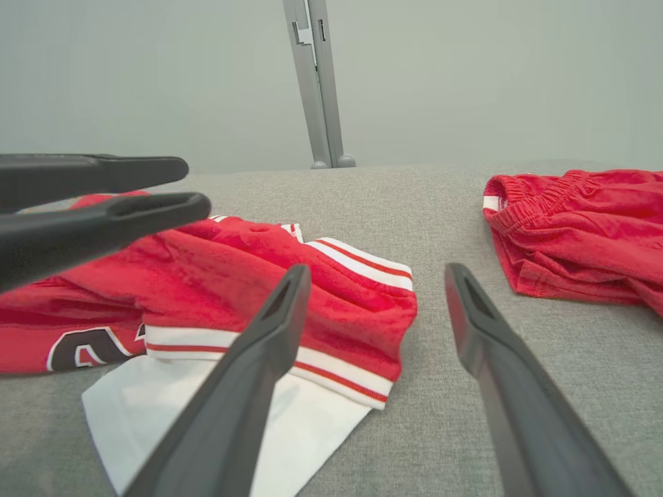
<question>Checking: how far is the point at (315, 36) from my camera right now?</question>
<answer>Approximately 60.5 cm.</answer>
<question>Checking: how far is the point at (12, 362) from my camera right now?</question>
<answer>Approximately 23.3 cm.</answer>
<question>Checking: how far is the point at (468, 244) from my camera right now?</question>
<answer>Approximately 26.8 cm.</answer>
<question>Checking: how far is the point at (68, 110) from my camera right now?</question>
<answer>Approximately 73.4 cm.</answer>
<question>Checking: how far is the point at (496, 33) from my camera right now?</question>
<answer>Approximately 56.7 cm.</answer>
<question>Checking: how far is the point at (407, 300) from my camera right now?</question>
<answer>Approximately 18.1 cm.</answer>
